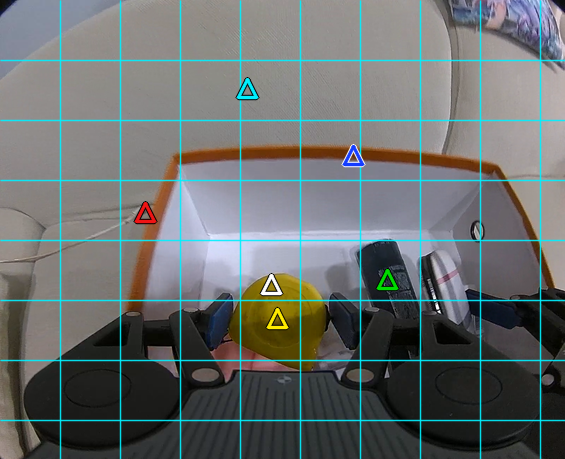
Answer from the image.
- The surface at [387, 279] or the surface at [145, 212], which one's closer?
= surface at [387, 279]
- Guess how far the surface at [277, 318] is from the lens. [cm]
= 12.9
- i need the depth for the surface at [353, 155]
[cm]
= 19.1
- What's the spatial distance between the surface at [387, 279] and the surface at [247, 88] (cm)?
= 25.4
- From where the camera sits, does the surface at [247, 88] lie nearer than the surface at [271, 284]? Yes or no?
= no
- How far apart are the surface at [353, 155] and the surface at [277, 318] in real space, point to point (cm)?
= 13.3
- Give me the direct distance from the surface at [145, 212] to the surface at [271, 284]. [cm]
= 28.7
